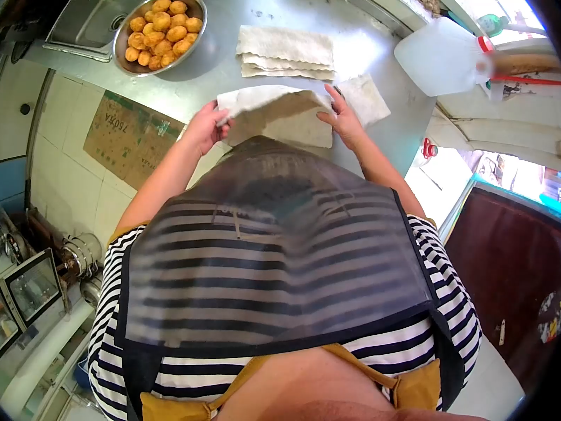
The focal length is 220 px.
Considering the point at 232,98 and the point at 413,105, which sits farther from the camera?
the point at 413,105

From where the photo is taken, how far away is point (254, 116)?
484 mm

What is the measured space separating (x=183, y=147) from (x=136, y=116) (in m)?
1.149

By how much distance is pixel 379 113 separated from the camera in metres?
0.495

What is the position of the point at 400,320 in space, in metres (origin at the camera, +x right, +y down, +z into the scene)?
(0.090, 0.081, 0.127)

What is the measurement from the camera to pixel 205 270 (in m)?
0.158

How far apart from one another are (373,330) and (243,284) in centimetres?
10.1

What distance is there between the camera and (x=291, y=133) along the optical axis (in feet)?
1.641

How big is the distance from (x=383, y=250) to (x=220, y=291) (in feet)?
0.452

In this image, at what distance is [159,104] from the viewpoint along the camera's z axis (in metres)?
0.452

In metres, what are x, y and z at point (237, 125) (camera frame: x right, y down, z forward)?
(-0.102, -0.208, 0.493)

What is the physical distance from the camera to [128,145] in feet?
3.655

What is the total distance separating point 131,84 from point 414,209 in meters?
0.732

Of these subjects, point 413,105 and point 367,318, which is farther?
point 413,105

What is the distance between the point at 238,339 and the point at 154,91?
594mm

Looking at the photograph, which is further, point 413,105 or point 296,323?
point 413,105

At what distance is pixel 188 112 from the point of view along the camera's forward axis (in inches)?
18.51

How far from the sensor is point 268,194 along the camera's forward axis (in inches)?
8.85

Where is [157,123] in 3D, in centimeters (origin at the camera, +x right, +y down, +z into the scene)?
(-74.6, -53.1, 108.8)

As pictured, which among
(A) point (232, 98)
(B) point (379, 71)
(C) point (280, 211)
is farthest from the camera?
(B) point (379, 71)

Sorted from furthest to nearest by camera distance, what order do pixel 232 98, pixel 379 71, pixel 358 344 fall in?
1. pixel 379 71
2. pixel 232 98
3. pixel 358 344

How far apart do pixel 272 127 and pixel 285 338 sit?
46.7 cm

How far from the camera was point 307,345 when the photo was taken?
11.8 cm
